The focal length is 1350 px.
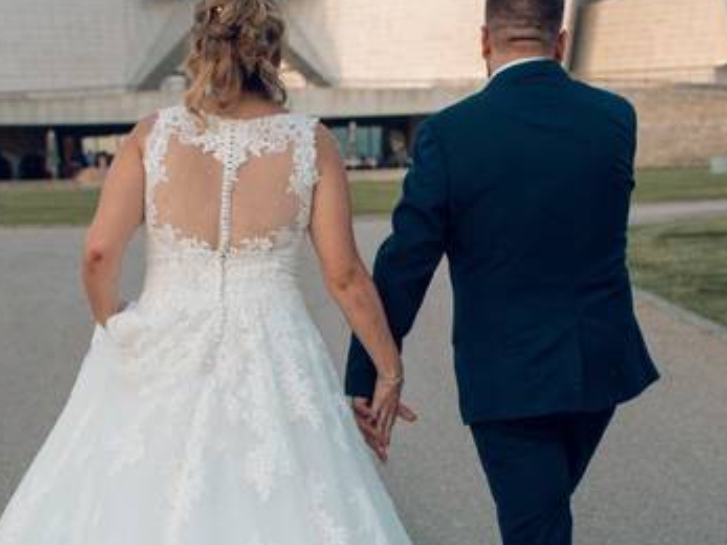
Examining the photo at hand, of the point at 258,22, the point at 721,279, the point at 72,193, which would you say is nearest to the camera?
the point at 258,22

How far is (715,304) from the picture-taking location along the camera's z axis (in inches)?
513

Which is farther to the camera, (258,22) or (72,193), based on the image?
(72,193)

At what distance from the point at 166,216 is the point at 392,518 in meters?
1.00

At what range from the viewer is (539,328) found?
3.69 metres

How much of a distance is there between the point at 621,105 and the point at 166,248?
4.29 feet

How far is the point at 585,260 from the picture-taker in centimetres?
372

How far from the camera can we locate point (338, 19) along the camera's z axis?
68911mm

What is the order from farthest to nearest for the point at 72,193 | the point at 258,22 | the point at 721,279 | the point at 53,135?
the point at 53,135 → the point at 72,193 → the point at 721,279 → the point at 258,22

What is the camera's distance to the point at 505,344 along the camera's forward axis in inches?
145

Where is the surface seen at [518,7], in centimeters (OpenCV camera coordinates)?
(42, -71, 374)

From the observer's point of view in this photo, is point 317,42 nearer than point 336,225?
No

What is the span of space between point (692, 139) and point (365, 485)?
49596 mm

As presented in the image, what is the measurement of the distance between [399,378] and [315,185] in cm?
63

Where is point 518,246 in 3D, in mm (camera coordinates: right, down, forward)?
(417, -67, 3666)

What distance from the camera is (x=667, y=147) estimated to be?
51.5 meters

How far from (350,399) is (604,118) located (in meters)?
1.03

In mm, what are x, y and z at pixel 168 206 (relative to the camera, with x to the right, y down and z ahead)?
(-491, -163, 3421)

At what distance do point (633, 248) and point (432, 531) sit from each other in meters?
12.3

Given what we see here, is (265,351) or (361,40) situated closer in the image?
(265,351)

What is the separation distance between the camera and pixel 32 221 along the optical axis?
88.9 feet

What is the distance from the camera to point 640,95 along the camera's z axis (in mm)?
52638

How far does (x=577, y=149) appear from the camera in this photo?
3.64 meters
